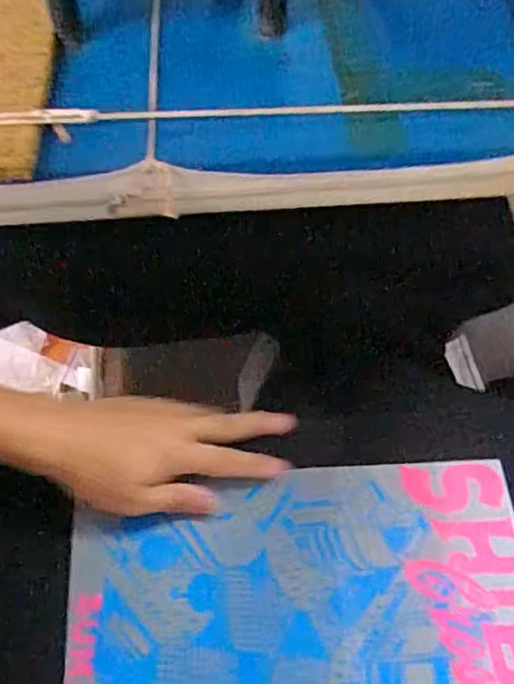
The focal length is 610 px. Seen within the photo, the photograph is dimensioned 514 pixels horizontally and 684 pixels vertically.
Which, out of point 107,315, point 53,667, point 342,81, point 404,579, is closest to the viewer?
point 53,667

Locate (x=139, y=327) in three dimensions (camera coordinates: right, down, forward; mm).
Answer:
(-117, -11, 591)

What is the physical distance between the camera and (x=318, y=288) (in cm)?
57.3

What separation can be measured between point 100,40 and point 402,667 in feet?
1.618

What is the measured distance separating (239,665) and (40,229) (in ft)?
1.220

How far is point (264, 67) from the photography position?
50.5cm

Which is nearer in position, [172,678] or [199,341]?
[172,678]

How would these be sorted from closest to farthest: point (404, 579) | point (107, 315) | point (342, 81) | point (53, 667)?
point (53, 667), point (404, 579), point (342, 81), point (107, 315)

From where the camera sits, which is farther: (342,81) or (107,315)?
(107,315)

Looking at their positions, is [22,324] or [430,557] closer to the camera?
[430,557]

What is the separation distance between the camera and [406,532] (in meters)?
0.436

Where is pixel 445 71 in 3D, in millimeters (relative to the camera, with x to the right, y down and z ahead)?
(150, -216, 530)

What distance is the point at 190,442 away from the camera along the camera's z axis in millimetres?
421

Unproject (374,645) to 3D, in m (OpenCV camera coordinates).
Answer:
(0.077, 0.202, 0.391)

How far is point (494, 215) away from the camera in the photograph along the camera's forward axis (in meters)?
0.557

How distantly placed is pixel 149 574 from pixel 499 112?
406 mm

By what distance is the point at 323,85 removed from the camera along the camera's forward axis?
523 mm

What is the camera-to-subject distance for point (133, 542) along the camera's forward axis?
40.7 centimetres

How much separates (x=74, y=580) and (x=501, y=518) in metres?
0.305

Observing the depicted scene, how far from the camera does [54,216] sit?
17.50 inches

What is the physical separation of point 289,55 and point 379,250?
0.566 ft

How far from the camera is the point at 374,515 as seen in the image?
0.440 metres

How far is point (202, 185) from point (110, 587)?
28.3 centimetres
